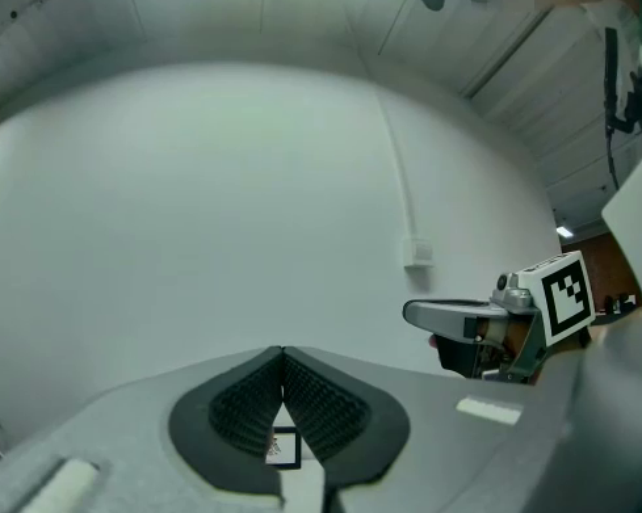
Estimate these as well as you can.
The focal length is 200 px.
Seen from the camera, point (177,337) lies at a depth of 15 inches.
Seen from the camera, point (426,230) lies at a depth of 26 inches.
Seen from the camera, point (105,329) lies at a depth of 13 inches.
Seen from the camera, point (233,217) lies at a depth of 19 inches.
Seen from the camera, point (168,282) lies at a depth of 16 inches.
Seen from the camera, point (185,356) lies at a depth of 15 inches.
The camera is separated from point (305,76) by 28 inches.
